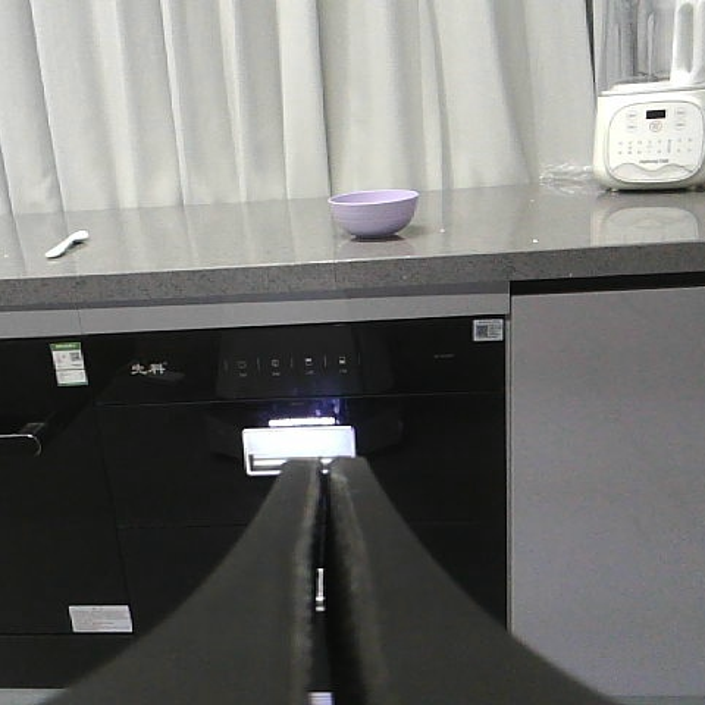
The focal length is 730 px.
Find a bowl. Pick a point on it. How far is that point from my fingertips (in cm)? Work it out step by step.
Where the fingertips would meet: at (324, 512), depth: about 12.0 cm
Bowl: at (367, 213), depth: about 100.8 cm
Ahead = object depth - fingertip depth = 100.8 - 12.0 = 88.8 cm
Right of the fingertips: about 6.0 cm
Down from the fingertips: about -19.2 cm
Distance = sqrt(ahead^2 + right^2 + down^2) = sqrt(88.8^2 + 6.0^2 + (-19.2)^2) = 91.0 cm
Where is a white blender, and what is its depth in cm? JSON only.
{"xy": [661, 47], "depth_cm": 124.2}
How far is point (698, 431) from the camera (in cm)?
98.1
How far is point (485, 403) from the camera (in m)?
1.000
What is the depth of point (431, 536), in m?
1.076
